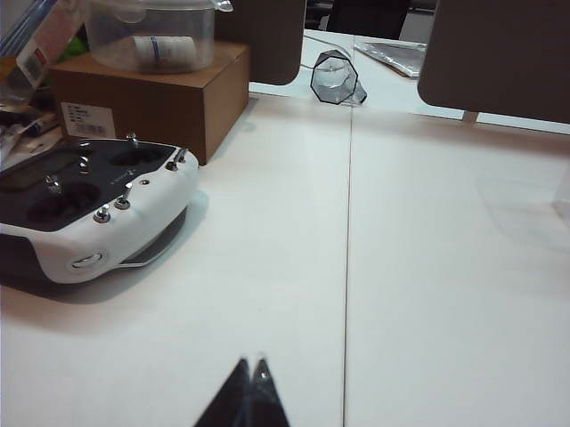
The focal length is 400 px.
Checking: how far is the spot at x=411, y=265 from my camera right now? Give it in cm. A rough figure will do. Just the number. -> 36
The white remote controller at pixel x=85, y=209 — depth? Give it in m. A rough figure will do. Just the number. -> 0.28
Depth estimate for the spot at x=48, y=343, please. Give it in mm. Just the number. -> 261
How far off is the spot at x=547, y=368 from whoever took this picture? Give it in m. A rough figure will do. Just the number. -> 0.28
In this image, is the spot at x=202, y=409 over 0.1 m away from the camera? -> yes
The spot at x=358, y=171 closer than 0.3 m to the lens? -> no
